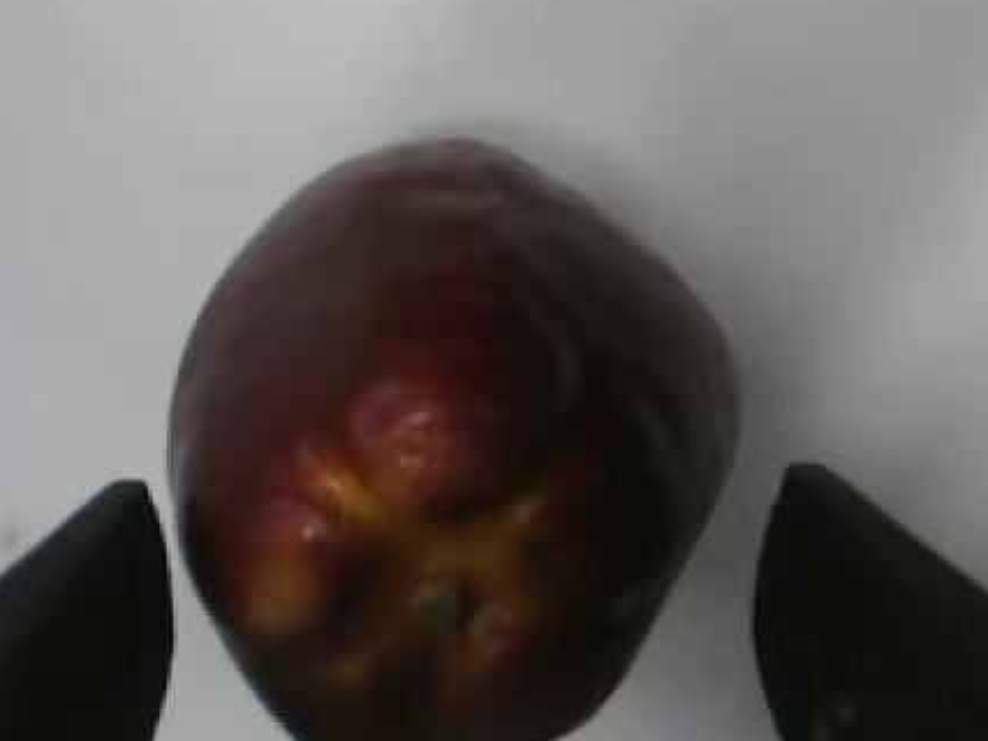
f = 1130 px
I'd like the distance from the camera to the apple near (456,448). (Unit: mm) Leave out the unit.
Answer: 97
